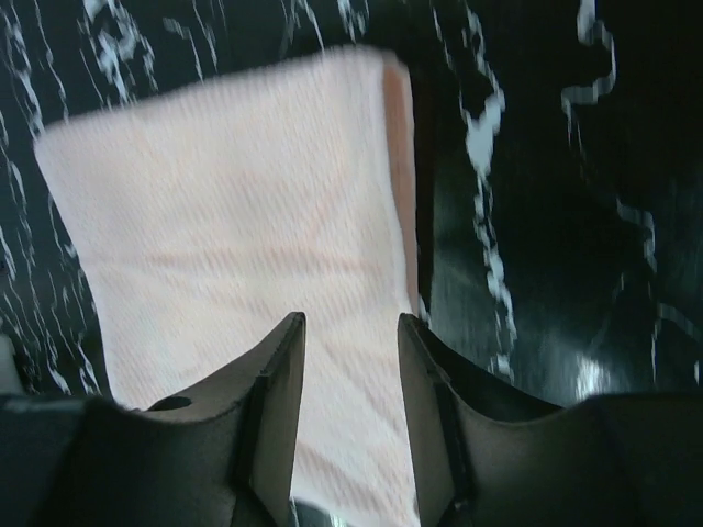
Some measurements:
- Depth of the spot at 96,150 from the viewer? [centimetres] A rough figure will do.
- 27 cm
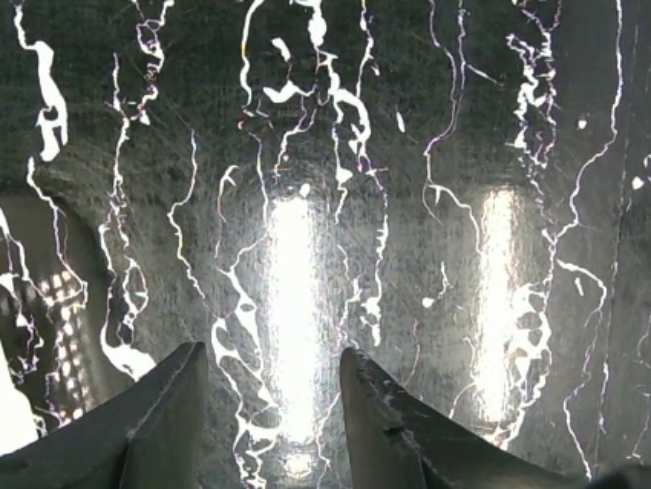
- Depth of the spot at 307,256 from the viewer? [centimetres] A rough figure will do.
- 31 cm
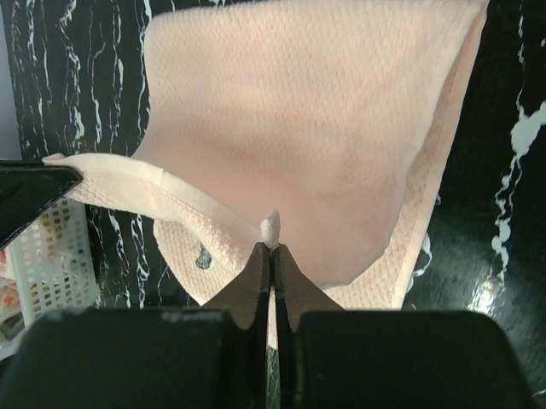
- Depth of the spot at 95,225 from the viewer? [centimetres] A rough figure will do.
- 47 cm
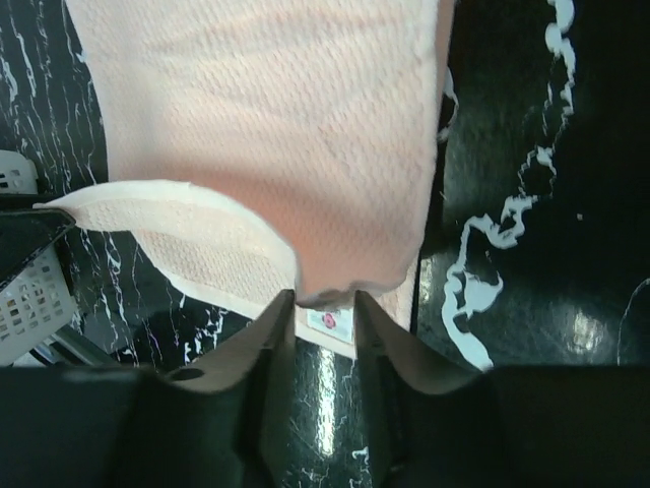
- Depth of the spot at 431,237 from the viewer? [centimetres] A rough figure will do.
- 17 cm
